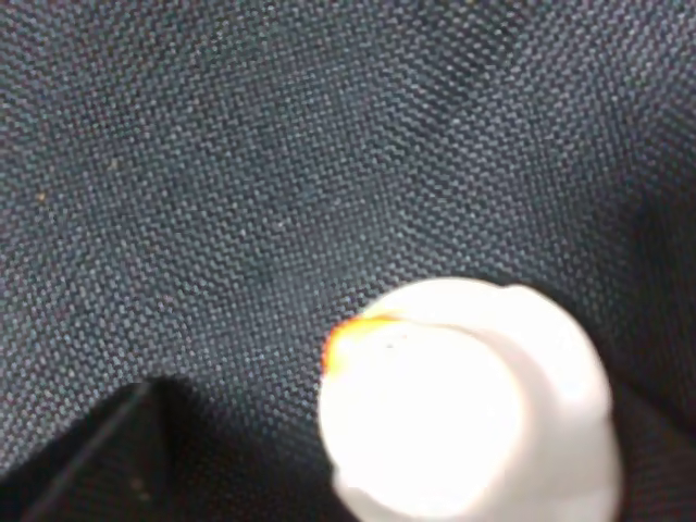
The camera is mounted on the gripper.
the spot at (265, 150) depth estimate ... 11.7 cm
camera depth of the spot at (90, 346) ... 12.1 cm
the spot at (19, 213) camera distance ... 11.9 cm
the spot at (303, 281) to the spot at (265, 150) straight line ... 2.4 cm
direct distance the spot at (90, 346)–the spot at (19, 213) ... 2.7 cm
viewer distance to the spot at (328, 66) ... 11.5 cm
